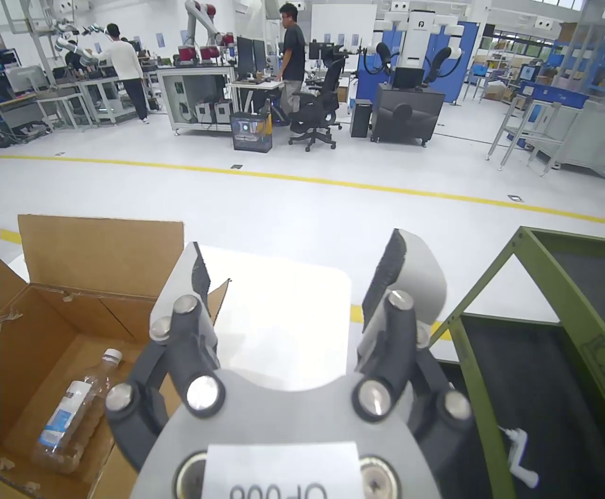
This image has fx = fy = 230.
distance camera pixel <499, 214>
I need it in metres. 1.889 metres.
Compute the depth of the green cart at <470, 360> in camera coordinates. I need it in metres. About 0.560 metres.
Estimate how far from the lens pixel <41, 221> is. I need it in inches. 14.5 inches from the camera.
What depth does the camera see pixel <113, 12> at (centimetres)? Pixel <113, 12> sits about 451.2 centimetres away.
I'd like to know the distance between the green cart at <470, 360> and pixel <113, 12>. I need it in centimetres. approx 815.2 centimetres
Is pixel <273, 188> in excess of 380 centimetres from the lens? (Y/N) N.
